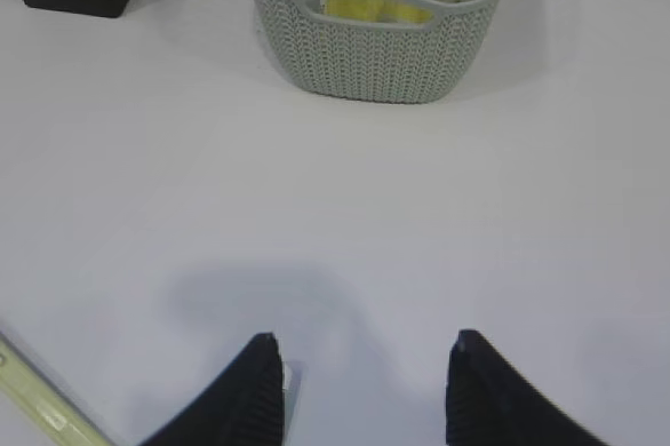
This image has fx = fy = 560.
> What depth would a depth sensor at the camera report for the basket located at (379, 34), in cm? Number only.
31.7
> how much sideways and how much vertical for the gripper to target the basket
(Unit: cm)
1.4 right and 4.2 up
